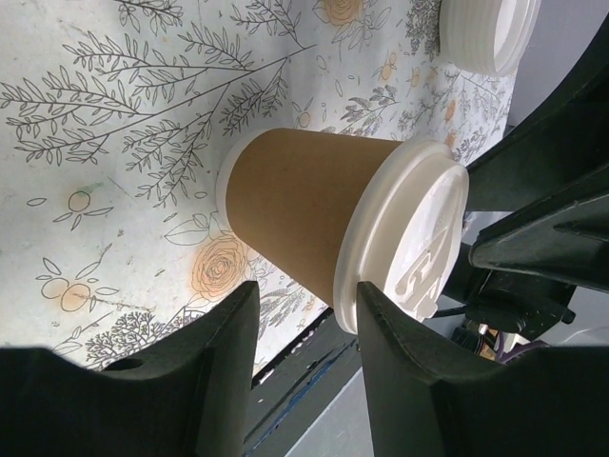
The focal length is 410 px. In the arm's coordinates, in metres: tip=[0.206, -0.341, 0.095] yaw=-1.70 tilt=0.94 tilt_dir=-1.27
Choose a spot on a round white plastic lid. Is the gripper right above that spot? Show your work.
Round white plastic lid: pixel (398, 252)
Going straight down, the gripper lands at: (174, 215)
Error right in the picture ≈ 0.024 m
Error up in the picture ≈ 0.011 m (as if seen from straight overhead; perspective puts the point's pixel below the landing spot)
Picture right, in the arm's axes = (cos(yaw), sin(yaw)) = (cos(-1.70), sin(-1.70)) = (-0.129, -0.992)
Picture up, in the arm's axes = (-sin(yaw), cos(yaw)) = (0.992, -0.129)
Move = error right * picture right + error up * picture up = 0.024 * (-0.129, -0.992) + 0.011 * (0.992, -0.129) = (0.008, -0.025) m
Goal = tip + move = (0.206, -0.341) + (0.008, -0.025) = (0.214, -0.366) m
Length of the move = sqrt(0.008^2 + (-0.025)^2) = 0.026 m
Lined up (within 0.02 m)? 0.026 >= 0.02, so no
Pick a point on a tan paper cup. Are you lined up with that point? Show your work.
Tan paper cup: pixel (342, 204)
Going straight down, the gripper lands at: (174, 215)
Error right in the picture ≈ 0.022 m
Error up in the picture ≈ 0.023 m
Picture right, in the arm's axes = (cos(yaw), sin(yaw)) = (cos(-1.70), sin(-1.70)) = (-0.129, -0.992)
Picture up, in the arm's axes = (-sin(yaw), cos(yaw)) = (0.992, -0.129)
Move = error right * picture right + error up * picture up = 0.022 * (-0.129, -0.992) + 0.023 * (0.992, -0.129) = (0.020, -0.025) m
Goal = tip + move = (0.206, -0.341) + (0.020, -0.025) = (0.226, -0.366) m
Length of the move = sqrt(0.020^2 + (-0.025)^2) = 0.032 m
Lined up (within 0.02 m)? 0.032 >= 0.02, so no
